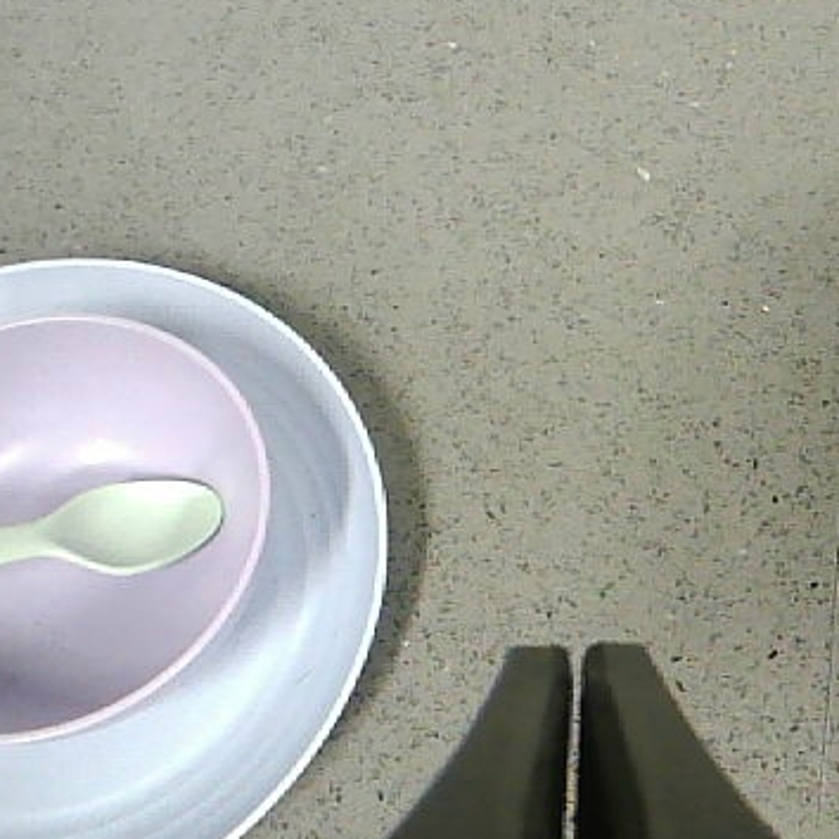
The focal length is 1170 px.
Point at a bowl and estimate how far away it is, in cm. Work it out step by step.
Position in the image: (24, 415)
Edges: (46, 318), (46, 735)
Size in the image = 735 - 318 = 417 px
True size ~ 13.1 cm
Distance from the camera = focal length * true size / size in the image = 1170 * 13.1 / 417 = 36.8 cm
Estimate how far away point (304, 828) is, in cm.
36.0
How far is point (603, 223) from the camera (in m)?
0.467
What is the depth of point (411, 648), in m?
0.387
